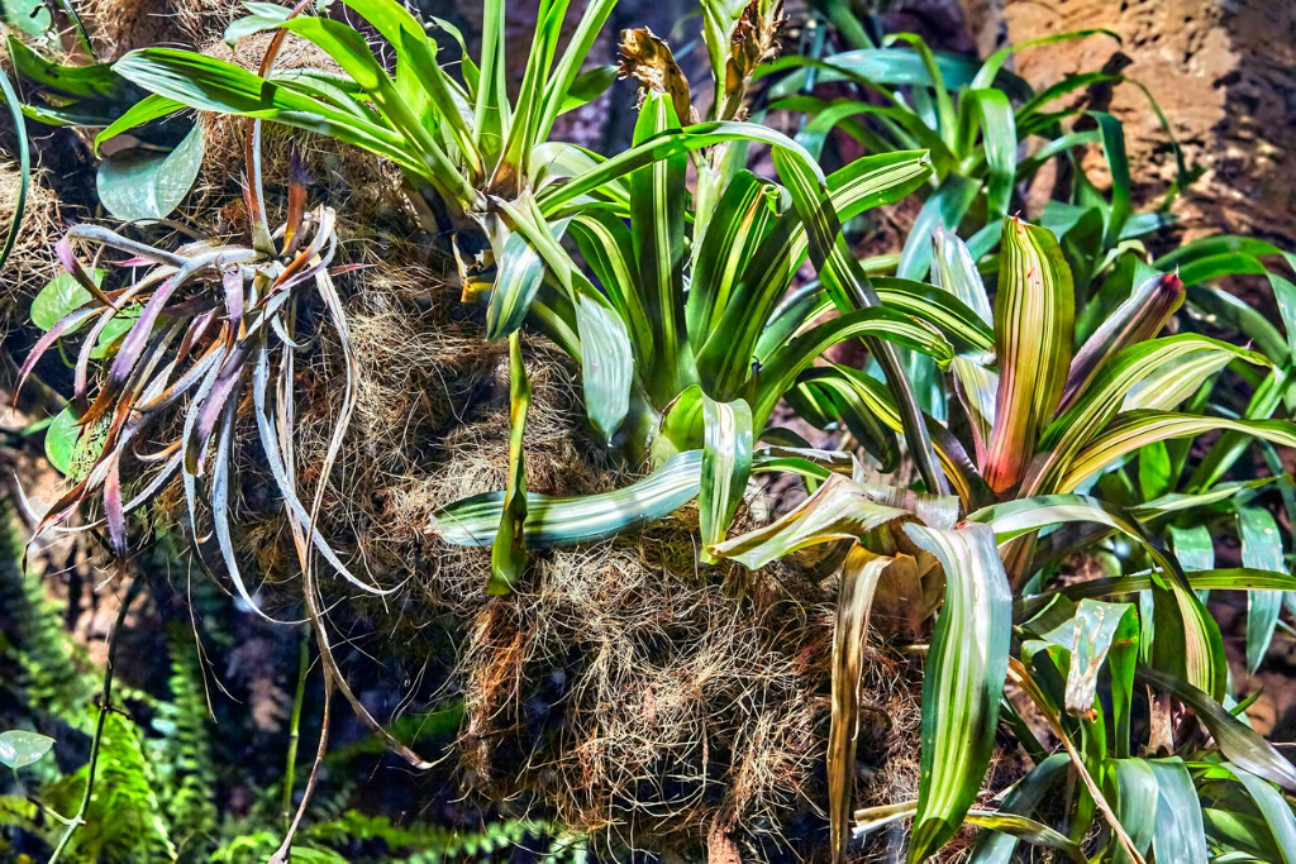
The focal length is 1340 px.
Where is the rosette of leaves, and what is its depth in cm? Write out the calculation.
Location: (977, 149)
Opposite edges: (778, 60), (1152, 230)
Size in the image = √((1152 - 778)² + (230 - 60)²) = 411 px
Physical size ≈ 50.4 cm
Distance from the camera = focal length × physical size / size in the image = 1340 × 50.4 / 411 = 164.3 cm
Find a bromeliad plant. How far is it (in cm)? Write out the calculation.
Location: (705, 335)
Opposite edges: (433, 526), (927, 172)
Size in the image = √((927 - 433)² + (526 - 172)²) = 608 px
Physical size ≈ 52.9 cm
Distance from the camera = focal length × physical size / size in the image = 1340 × 52.9 / 608 = 116.6 cm
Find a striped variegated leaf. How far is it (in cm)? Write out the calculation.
Location: (661, 252)
Opposite edges: (653, 94), (668, 396)
Size in the image = √((668 - 653)² + (396 - 94)²) = 302 px
Physical size ≈ 26.4 cm
Distance from the camera = focal length × physical size / size in the image = 1340 × 26.4 / 302 = 117.1 cm
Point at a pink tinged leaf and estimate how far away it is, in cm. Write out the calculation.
Location: (1029, 347)
Opposite edges: (1011, 487), (1039, 228)
Size in the image = √((1039 - 1011)² + (487 - 228)²) = 261 px
Physical size ≈ 22.1 cm
Distance from the camera = focal length × physical size / size in the image = 1340 × 22.1 / 261 = 113.5 cm
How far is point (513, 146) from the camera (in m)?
1.153
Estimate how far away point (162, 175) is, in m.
1.221
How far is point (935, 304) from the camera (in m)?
1.191
